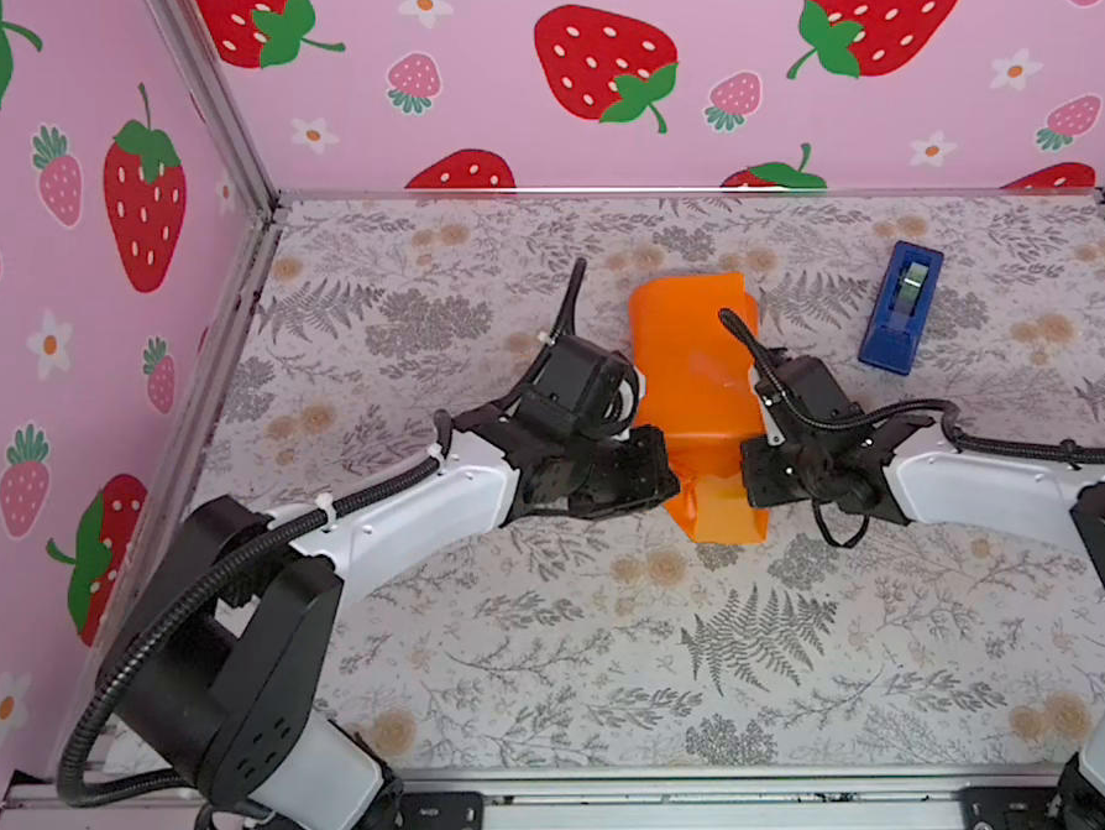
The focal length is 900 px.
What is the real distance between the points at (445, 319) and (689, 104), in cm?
41.5
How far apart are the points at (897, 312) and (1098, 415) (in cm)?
25.1
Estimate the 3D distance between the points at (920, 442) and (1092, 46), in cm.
68.7
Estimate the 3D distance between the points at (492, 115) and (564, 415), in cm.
58.9
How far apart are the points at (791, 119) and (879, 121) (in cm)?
11.6
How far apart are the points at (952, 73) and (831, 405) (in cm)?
57.3
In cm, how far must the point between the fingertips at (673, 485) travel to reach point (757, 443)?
9.2
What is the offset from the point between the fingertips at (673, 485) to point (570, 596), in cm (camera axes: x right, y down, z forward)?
-10.1, 11.3, 1.4
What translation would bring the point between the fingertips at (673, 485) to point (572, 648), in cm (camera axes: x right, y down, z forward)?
-9.6, 15.2, -1.5
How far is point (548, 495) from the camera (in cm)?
67.6
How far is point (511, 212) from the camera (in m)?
1.231
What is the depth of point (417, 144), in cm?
120.7
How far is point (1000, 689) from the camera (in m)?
0.835
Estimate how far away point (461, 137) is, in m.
1.207
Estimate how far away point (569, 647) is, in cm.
85.9
